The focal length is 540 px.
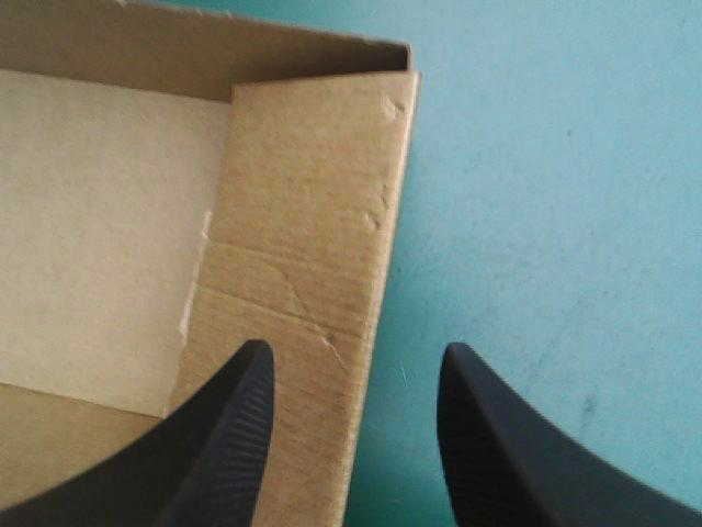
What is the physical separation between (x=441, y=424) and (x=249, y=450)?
0.135ft

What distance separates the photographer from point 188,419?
0.277 ft

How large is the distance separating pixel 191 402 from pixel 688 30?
1.116 ft

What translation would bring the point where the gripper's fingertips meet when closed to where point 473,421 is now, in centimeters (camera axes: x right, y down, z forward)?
(2.0, -0.1, -2.9)

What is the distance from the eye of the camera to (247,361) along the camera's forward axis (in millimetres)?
104

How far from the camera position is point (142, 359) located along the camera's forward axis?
30.0 cm

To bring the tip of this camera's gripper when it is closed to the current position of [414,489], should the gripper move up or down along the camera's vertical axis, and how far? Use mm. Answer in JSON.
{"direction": "down", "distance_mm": 102}

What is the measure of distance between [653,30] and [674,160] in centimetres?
7.6

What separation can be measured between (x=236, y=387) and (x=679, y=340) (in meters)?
0.277

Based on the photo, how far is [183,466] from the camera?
7.2 centimetres

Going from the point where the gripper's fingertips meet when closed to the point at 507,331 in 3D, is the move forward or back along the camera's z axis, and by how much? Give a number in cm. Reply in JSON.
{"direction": "forward", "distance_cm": 17.4}

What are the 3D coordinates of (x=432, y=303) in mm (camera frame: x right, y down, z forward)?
(46, 36, 301)

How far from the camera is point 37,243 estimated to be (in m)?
0.311

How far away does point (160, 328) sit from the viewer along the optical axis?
30.1 cm

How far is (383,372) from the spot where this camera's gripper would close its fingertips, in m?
0.183

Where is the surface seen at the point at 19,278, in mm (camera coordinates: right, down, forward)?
(-187, 23, 310)

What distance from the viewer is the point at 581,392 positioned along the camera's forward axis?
0.290 meters

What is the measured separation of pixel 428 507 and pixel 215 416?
0.243 metres

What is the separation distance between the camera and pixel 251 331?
23.9cm

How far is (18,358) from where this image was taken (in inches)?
12.02

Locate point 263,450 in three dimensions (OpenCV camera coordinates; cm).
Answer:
(-1.8, 4.3, 11.1)

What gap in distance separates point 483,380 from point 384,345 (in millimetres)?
204
